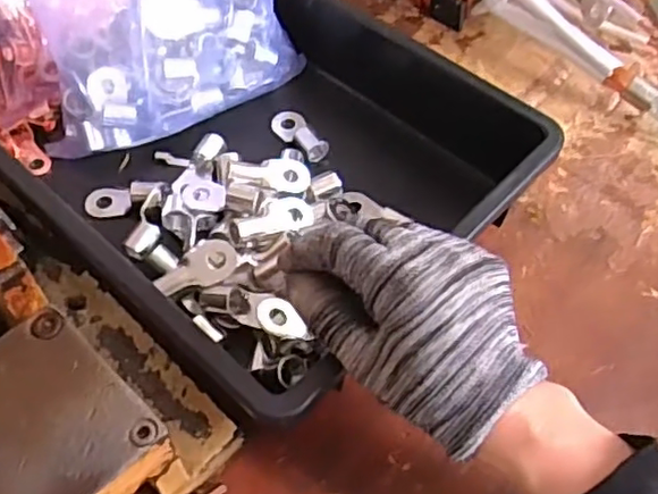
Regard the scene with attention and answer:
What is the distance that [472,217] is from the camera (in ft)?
1.219

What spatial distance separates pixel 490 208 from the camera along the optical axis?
0.376 metres

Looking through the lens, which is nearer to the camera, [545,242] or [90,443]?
[90,443]

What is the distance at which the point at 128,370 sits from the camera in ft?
1.212

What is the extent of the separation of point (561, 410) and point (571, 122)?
0.271 meters

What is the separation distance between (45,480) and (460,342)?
0.171 m

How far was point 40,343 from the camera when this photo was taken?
300 millimetres

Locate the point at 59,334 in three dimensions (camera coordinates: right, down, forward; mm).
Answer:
(-118, 38, 304)

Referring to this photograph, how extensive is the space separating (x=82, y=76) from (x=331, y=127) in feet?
0.553

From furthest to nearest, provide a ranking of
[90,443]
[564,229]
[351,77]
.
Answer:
[351,77] → [564,229] → [90,443]

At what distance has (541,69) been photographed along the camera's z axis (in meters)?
0.543

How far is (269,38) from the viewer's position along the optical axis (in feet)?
1.569

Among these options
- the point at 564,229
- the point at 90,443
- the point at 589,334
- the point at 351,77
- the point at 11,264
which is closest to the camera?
the point at 90,443

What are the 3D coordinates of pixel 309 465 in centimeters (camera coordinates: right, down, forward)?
(-1.0, 11.2, 35.8)

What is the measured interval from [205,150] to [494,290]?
0.752 ft

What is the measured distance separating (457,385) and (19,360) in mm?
184

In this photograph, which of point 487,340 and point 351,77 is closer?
point 487,340

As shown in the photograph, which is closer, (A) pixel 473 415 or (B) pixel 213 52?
(A) pixel 473 415

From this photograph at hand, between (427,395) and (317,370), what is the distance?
59 millimetres

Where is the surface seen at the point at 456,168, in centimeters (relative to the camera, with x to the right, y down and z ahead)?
(8.5, -5.2, 46.7)

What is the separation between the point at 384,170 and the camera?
0.473 meters

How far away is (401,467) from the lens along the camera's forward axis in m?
0.357

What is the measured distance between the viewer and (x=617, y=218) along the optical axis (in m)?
0.460
